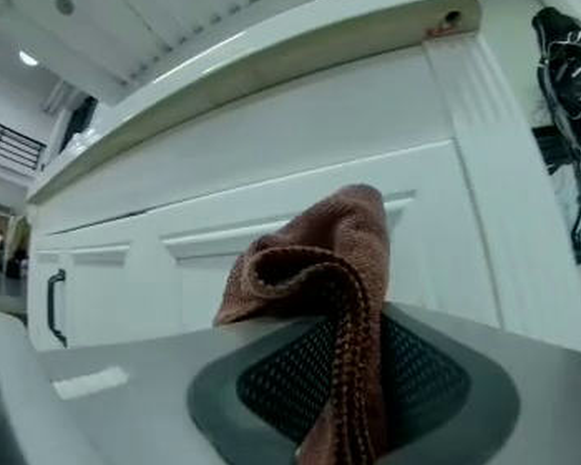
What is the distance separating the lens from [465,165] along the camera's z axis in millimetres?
121

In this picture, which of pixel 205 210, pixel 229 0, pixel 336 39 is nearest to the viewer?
pixel 336 39

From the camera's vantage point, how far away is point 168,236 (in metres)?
0.245

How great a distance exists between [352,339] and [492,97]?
170 mm

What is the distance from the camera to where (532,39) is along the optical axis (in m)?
0.788

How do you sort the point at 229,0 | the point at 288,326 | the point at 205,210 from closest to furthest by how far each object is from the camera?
the point at 288,326, the point at 205,210, the point at 229,0

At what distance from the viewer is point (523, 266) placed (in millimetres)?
101

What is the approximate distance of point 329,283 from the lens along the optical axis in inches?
3.92

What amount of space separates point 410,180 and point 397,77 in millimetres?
86

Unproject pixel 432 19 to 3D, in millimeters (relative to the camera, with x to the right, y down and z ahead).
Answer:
(96, -157, 122)

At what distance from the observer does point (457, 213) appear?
0.123 meters

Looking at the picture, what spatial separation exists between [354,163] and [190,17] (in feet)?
9.952

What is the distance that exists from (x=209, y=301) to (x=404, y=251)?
162 mm

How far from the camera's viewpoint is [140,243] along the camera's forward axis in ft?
0.897

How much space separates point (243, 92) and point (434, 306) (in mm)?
238

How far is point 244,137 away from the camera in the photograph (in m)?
0.217

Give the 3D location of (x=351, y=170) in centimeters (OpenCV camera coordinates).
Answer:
(3.9, -4.1, 15.8)

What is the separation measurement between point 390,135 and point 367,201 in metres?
0.073

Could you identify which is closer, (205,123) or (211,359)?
(211,359)

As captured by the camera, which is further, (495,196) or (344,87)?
(344,87)

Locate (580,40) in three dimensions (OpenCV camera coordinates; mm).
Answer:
(1019, -677, 334)

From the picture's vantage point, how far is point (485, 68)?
11.5 cm
